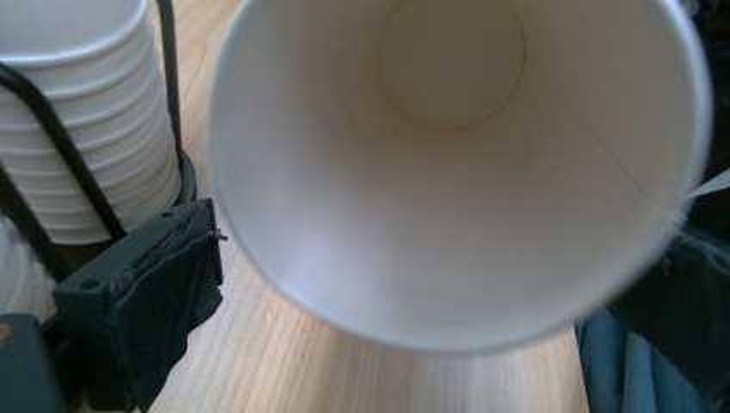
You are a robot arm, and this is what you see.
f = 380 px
Give me the depth of pixel column 204, row 24. Tell me briefly.
0.368 metres or so.
Pixel column 228, row 322 vs pixel column 31, row 88, which is nearer the lens? Answer in a sentence.
The nearer one is pixel column 31, row 88.
Please tell me the depth of pixel column 309, row 379 as seen from the camera. Answer in a sentence.
The camera is 0.201 metres from pixel column 309, row 379.
